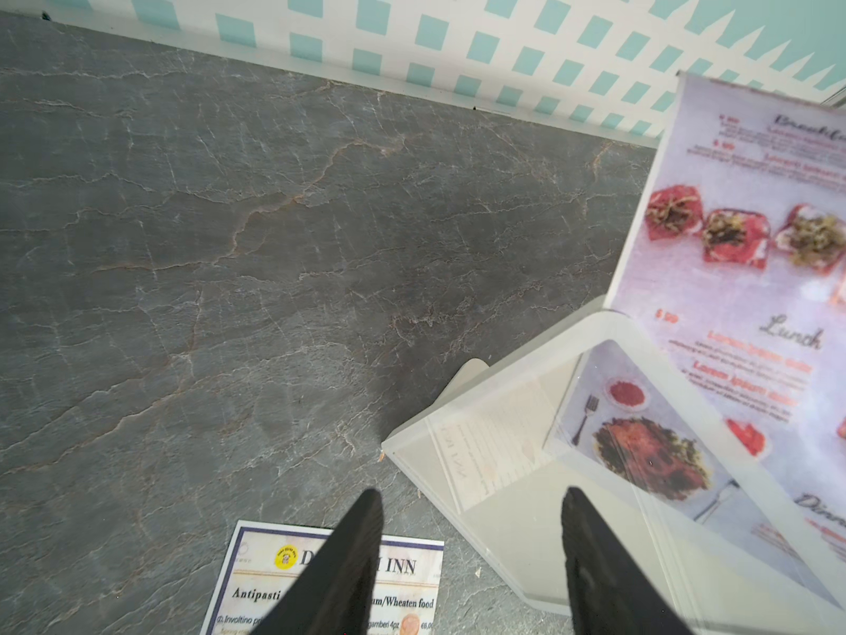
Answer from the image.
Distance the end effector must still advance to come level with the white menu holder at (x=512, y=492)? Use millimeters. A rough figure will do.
76
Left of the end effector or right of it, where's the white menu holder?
right
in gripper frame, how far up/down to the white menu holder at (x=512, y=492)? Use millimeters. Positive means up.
-94
